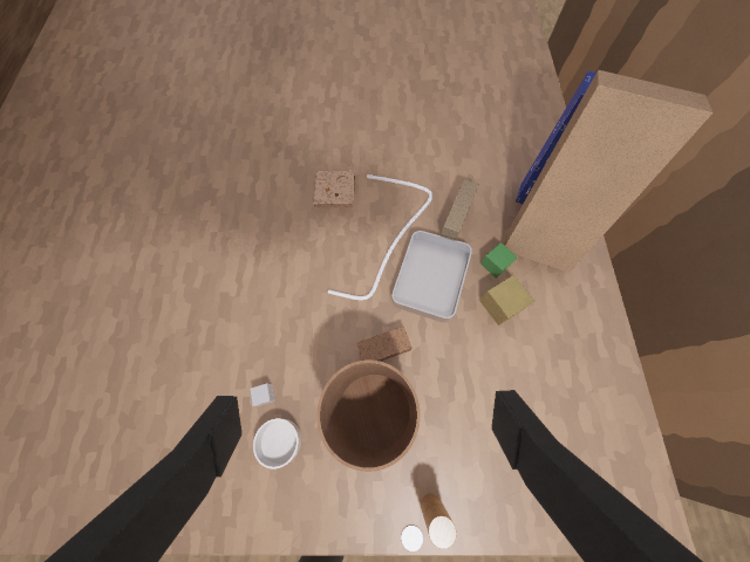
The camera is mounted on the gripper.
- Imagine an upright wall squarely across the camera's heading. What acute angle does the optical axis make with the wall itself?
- 21 deg
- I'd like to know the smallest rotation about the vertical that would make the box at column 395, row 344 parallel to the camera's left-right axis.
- 19 deg
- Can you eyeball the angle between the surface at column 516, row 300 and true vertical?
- 90 deg
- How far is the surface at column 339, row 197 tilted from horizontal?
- 1 deg
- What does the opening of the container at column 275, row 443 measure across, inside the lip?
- 53 millimetres
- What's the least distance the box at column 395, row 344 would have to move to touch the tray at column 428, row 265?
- 29 millimetres
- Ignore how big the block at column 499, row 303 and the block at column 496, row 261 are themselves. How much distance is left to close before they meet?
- 15 millimetres
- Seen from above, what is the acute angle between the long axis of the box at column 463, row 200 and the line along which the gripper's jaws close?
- 65 deg
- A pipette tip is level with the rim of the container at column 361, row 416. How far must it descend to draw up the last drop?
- 129 millimetres
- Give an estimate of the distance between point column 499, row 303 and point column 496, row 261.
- 70 millimetres
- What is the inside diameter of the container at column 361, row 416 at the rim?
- 94 millimetres
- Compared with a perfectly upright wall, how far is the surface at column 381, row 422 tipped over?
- 90 deg
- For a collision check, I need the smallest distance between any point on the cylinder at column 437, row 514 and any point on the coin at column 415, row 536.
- 15 millimetres
